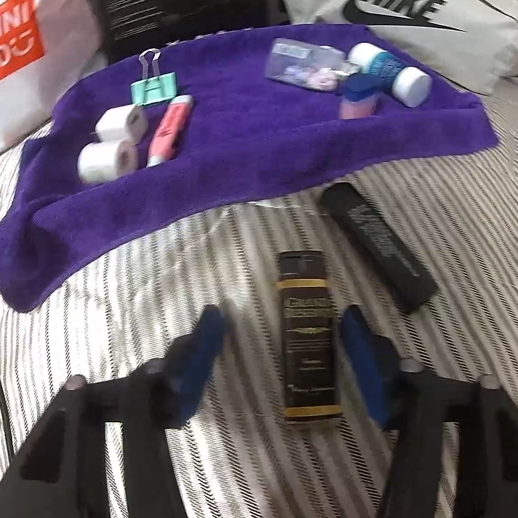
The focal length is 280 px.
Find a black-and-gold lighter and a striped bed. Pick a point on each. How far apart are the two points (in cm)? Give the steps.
Black-and-gold lighter: at (307, 334), depth ≈ 11.1 cm
Striped bed: at (493, 288), depth ≈ 12.6 cm
Offset across the image ≈ 11.0 cm
Depth offset = 12.6 - 11.1 = 1.5 cm
Distance = √(offset across the image² + depth offset²) = √(11.0² + 1.5²) = 11.1 cm
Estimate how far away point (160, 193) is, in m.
0.13
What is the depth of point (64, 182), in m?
0.15
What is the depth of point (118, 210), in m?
0.13
